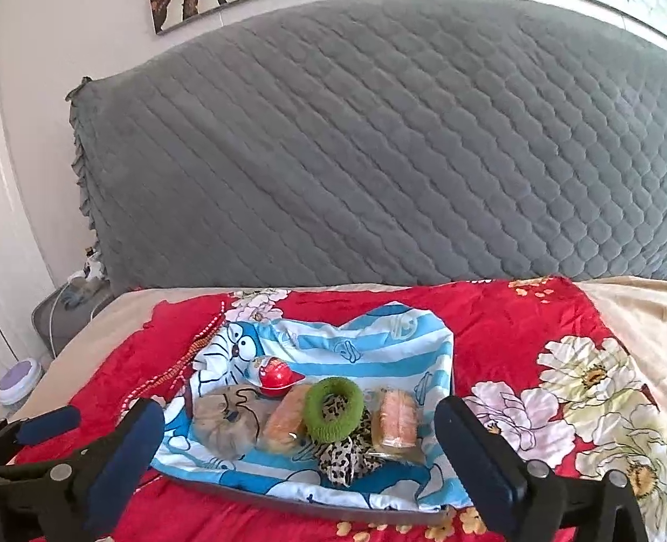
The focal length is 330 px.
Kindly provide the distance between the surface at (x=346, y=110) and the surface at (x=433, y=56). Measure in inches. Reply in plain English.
Straight-line distance, the surface at (x=346, y=110) to the surface at (x=433, y=56): 7.6 in.
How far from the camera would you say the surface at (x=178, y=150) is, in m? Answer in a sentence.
Measured from the camera, the surface at (x=178, y=150) is 0.614 m away.
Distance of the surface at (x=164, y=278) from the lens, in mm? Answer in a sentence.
The estimated depth of the surface at (x=164, y=278) from the camera is 720 mm.
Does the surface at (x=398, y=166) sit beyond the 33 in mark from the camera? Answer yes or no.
no
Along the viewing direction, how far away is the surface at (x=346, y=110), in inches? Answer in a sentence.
The range from the camera to the surface at (x=346, y=110) is 21.5 in.
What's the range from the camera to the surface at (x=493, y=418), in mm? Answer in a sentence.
The camera is separated from the surface at (x=493, y=418) by 288 mm.
